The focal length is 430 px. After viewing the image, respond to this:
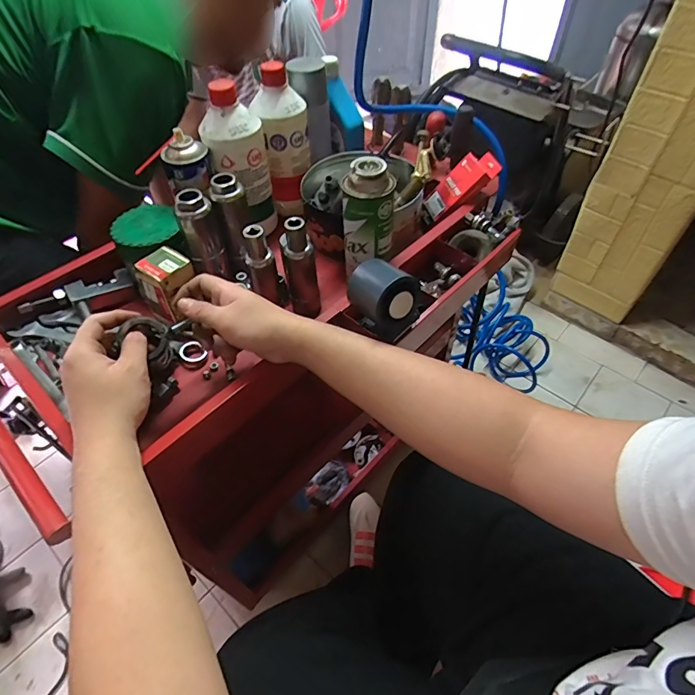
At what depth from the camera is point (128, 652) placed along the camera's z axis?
0.931ft

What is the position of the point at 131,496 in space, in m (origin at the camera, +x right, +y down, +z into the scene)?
(-0.179, 0.124, 0.360)

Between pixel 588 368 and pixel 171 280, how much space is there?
52.68 inches

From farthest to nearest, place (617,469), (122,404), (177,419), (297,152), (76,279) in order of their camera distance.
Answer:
(297,152) → (76,279) → (177,419) → (122,404) → (617,469)

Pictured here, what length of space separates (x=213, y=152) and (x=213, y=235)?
0.406 feet

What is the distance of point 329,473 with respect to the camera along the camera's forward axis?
105.7cm

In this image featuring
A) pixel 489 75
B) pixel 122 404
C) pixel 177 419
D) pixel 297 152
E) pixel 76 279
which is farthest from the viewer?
pixel 489 75

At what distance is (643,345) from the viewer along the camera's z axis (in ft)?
4.719

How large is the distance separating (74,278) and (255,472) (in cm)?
71.2

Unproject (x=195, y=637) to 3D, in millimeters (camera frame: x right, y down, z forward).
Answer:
(-110, 210, 314)

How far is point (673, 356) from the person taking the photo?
4.586 ft

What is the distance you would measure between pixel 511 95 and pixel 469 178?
2.846 ft

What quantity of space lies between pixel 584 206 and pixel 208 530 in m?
1.407

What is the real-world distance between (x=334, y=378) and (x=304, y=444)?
2.534 ft

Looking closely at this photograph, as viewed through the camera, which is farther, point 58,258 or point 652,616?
point 58,258

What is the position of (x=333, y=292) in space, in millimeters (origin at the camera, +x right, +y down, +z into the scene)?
(-21, -82, 649)

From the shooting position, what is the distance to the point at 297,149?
68.1cm

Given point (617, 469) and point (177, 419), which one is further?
point (177, 419)

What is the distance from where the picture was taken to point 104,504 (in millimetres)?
344

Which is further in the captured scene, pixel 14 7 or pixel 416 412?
pixel 14 7

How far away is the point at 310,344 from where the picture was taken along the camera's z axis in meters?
0.444

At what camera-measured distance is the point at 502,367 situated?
1.416 metres

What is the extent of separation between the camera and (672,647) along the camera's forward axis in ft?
0.899
